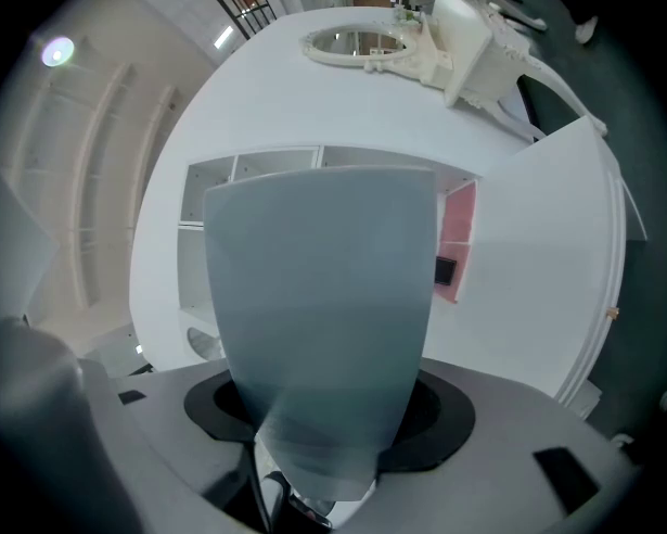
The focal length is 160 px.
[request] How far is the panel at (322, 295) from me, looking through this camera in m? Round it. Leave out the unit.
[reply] 0.05
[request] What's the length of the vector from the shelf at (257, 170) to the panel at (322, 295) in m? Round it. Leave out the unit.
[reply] 0.77
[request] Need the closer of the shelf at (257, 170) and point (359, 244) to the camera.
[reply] point (359, 244)
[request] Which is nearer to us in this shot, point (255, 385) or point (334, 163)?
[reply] point (255, 385)
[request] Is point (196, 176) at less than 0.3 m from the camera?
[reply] no
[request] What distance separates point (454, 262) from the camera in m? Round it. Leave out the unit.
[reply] 0.48
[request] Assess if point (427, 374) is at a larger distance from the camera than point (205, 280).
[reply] no
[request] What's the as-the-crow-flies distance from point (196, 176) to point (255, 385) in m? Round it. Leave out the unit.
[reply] 0.93
